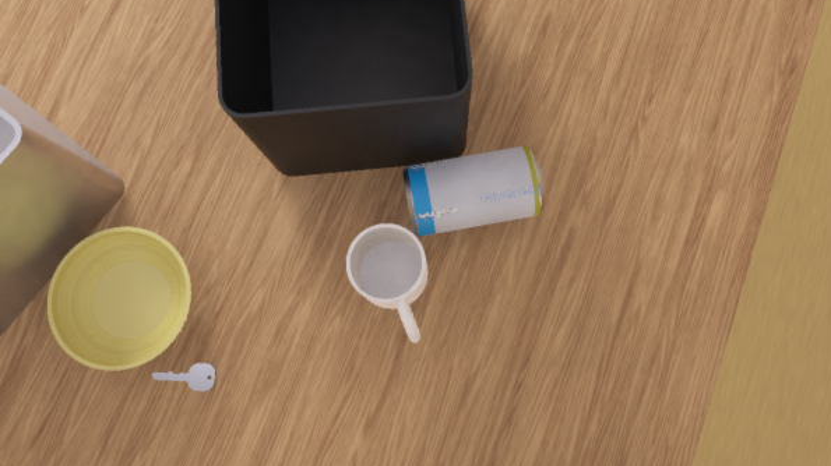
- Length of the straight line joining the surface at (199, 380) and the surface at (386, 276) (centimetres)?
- Roughly 19.5 centimeters.
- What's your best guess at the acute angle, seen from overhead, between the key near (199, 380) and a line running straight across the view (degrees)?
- Roughly 3 deg.
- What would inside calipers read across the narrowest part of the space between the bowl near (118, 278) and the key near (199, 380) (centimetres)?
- Roughly 2.3 centimeters.
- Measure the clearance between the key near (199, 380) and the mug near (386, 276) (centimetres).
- Roughly 15.2 centimeters.
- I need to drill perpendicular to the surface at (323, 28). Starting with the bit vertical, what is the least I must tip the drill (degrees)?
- Roughly 0 deg.
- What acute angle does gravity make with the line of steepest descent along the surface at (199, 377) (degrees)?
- Roughly 90 deg.
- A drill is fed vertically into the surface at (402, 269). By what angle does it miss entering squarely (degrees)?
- Roughly 0 deg.
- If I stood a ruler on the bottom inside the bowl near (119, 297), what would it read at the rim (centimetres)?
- Roughly 2.6 centimeters.
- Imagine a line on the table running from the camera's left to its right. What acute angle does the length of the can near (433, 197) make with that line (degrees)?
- Roughly 10 deg.
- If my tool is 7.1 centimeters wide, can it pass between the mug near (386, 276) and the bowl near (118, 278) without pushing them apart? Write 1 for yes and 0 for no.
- 1
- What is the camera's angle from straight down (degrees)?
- Roughly 10 deg.
